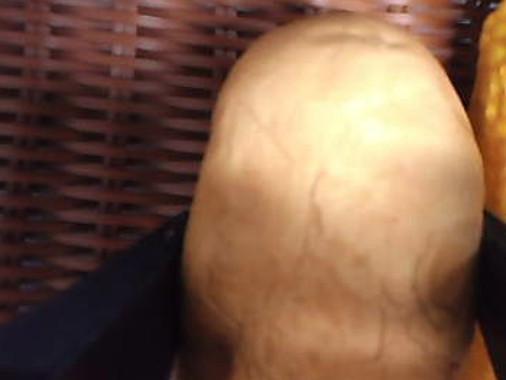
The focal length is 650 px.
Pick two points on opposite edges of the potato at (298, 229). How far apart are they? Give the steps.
Real size ≈ 4.9 cm
Edge pixels: (187, 229), (482, 229)
Apparent size = 482 − 187 = 295 px
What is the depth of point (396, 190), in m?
0.100
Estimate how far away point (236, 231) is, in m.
0.101
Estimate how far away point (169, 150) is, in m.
0.178
